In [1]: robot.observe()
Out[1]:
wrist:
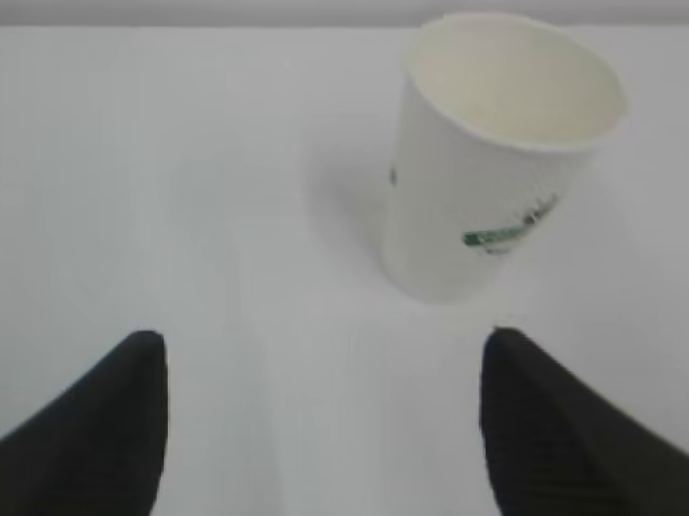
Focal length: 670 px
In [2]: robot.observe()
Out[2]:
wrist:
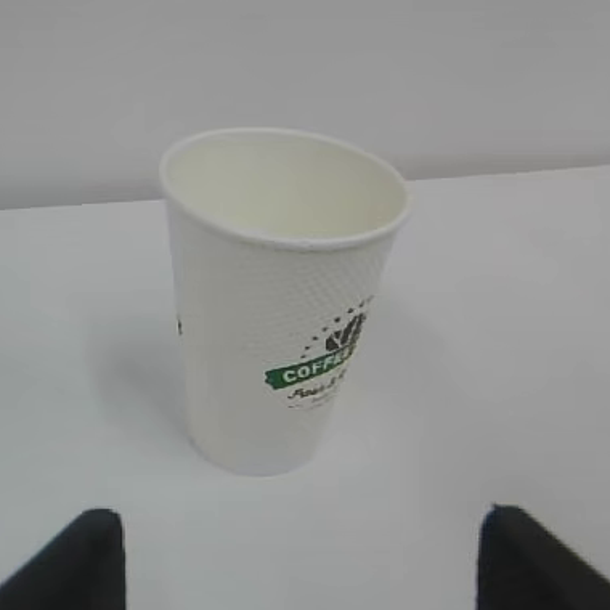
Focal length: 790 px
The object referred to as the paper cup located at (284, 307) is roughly 12.7 centimeters long.
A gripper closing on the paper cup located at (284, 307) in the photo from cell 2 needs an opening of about 7.1 centimeters.
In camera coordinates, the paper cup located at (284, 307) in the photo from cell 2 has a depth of 25.6 centimeters.
